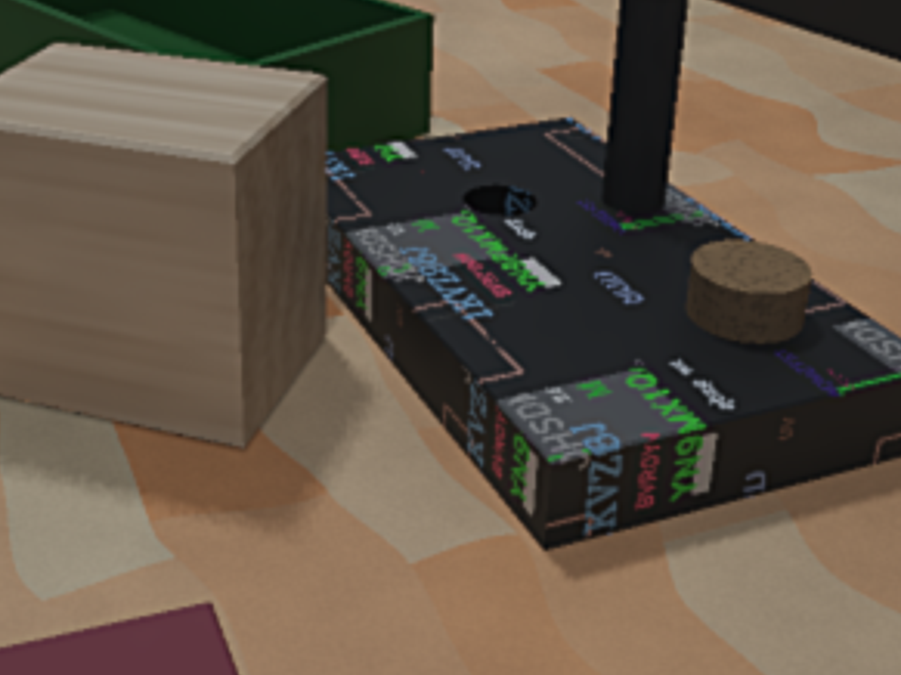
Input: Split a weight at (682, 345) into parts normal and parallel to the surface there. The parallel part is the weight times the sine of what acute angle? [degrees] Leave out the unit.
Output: 0
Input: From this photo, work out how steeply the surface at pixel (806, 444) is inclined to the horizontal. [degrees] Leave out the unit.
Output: 90
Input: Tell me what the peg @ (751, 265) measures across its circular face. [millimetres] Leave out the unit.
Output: 21
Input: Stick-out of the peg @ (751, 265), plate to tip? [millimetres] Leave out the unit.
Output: 10
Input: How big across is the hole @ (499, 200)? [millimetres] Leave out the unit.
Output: 16
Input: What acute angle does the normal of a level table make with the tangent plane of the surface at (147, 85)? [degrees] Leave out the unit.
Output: 90
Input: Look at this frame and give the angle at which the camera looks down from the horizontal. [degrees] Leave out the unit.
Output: 30
